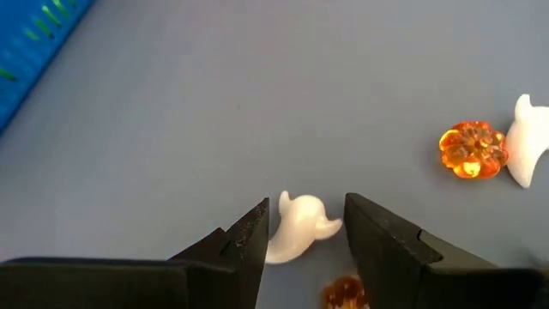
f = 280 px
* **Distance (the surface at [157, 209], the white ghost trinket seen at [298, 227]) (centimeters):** 5.9
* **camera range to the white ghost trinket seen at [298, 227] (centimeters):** 10.1
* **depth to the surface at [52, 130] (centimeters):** 13.0
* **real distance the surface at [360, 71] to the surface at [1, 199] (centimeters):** 17.1
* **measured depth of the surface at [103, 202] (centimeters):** 11.7
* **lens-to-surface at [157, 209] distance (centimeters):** 11.5
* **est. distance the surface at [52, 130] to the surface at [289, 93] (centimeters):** 11.3
